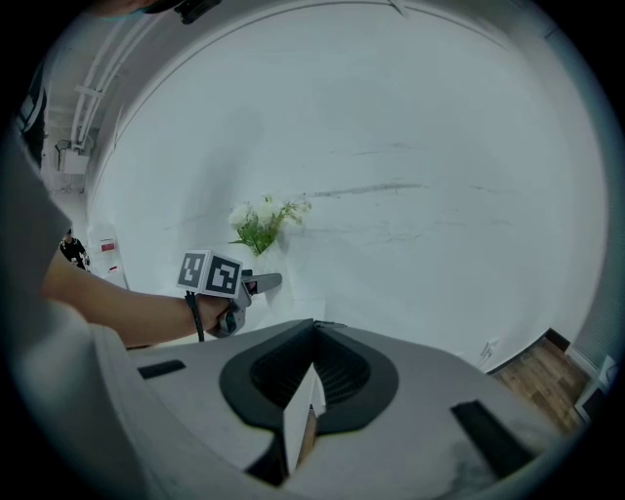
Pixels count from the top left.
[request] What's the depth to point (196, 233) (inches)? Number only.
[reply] 19.2
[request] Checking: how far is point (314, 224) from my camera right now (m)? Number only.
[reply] 0.402
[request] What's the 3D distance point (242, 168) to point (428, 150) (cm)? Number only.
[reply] 56.7
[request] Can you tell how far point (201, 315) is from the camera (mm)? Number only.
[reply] 199
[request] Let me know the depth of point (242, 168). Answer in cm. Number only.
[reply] 41.8
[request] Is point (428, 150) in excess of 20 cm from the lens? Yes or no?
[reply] Yes
